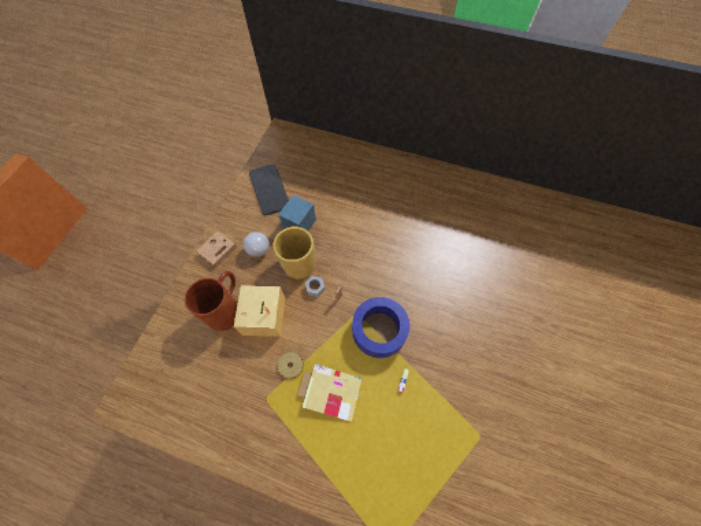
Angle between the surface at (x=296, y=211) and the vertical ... 89 deg
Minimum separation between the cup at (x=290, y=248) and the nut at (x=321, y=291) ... 1.2 centimetres
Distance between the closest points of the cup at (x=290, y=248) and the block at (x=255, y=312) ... 4.6 centimetres
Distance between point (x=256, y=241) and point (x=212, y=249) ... 11.4 centimetres
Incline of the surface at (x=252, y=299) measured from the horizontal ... 0 deg
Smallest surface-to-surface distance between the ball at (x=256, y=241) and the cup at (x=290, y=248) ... 3.5 centimetres
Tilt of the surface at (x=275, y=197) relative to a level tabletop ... 0 deg
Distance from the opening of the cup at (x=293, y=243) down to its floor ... 9.1 centimetres
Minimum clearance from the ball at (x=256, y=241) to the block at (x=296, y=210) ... 4.7 centimetres
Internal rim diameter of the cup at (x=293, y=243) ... 7.4 centimetres
